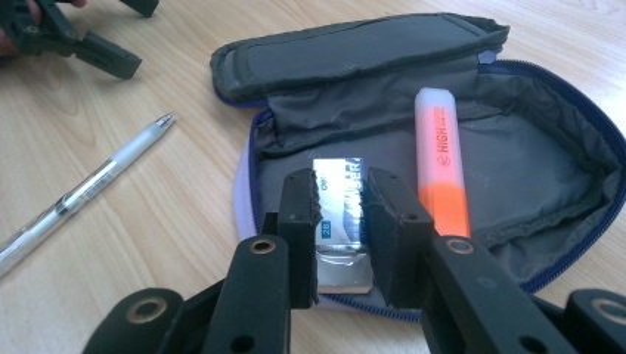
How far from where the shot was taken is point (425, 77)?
8.89 inches

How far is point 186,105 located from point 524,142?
245mm

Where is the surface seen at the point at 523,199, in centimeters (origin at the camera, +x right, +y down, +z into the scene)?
(12.3, 1.4, 18.6)

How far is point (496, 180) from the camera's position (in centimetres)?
19.8

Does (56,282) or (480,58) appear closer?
(56,282)

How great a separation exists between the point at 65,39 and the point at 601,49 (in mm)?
438

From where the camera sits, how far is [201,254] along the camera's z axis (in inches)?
7.10

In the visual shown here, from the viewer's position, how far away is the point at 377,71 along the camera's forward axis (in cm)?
21.8

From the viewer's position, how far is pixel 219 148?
22.4 centimetres

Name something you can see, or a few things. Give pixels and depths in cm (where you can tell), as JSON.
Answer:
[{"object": "case", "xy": [532, 148], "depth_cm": 21.1}, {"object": "blue sleeve", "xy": [338, 221]}, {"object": "orange highlighter", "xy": [442, 161], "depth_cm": 18.3}, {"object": "pen", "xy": [89, 195], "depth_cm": 19.6}]

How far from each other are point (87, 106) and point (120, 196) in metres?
0.098

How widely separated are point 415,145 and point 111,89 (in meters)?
0.243

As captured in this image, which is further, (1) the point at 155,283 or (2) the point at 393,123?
(2) the point at 393,123

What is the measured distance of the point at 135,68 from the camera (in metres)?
0.258

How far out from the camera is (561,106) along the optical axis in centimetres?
20.4

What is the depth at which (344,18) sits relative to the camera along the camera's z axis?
1.040ft

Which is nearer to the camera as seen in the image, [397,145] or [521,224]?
[521,224]

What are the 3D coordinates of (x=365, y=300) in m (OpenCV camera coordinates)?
(0.021, 0.050, 0.129)
